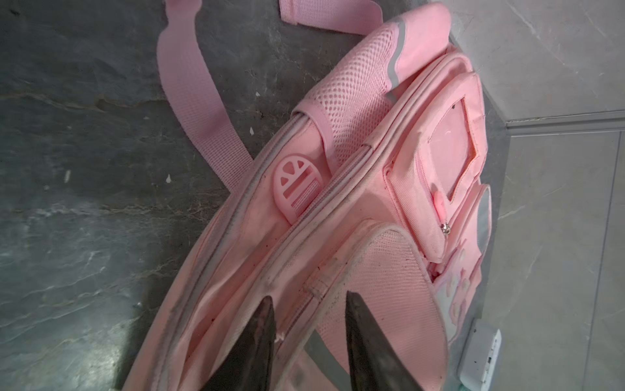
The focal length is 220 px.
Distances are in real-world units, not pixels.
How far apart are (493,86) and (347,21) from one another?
460mm

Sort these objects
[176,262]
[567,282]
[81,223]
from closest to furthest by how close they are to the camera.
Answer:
1. [81,223]
2. [176,262]
3. [567,282]

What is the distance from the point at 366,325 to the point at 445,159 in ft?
0.737

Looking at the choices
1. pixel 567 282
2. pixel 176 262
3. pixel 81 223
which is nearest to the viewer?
pixel 81 223

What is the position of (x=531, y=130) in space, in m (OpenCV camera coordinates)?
(0.573, -0.142, 0.570)

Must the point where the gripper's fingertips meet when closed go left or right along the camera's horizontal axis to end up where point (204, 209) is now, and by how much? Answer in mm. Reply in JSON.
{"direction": "left", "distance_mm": 67}

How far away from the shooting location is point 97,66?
4.00 inches

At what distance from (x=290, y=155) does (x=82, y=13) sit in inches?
4.36

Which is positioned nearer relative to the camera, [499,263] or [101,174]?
[101,174]

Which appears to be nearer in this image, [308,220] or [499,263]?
[308,220]

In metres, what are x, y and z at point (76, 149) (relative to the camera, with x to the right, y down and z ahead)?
(-0.108, -0.017, 0.100)

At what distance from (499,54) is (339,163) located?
1.434 ft

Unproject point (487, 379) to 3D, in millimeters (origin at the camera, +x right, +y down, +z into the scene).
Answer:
(383, 390, 476)

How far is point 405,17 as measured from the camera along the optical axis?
0.169m

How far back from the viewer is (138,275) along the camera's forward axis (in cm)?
11.9

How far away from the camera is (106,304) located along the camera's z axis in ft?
0.367

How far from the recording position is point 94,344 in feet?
0.361

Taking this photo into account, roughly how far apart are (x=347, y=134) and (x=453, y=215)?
193mm

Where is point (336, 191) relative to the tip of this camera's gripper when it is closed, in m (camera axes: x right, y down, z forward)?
(0.016, -0.049, 0.048)

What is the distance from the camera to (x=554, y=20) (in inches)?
12.17

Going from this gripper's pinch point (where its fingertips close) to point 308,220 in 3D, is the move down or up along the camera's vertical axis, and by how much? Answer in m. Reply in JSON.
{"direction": "up", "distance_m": 0.033}

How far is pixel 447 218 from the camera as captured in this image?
0.251 m

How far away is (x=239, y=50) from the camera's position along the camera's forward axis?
0.141 metres

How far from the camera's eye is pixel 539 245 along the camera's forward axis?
0.561 metres

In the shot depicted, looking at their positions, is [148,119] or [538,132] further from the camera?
[538,132]

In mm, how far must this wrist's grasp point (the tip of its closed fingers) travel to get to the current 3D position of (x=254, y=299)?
32

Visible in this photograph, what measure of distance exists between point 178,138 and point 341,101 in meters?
0.104
